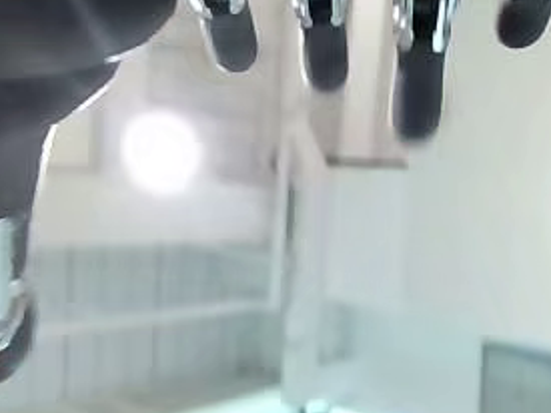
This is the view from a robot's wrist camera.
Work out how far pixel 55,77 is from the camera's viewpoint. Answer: About 2.6 inches.
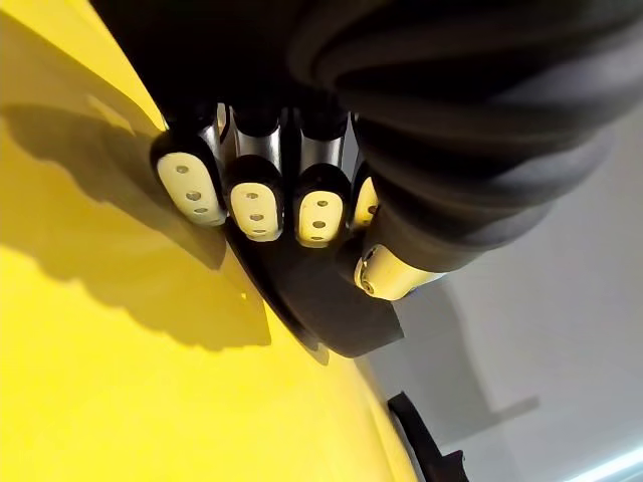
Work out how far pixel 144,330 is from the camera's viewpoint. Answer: About 2.8 inches.
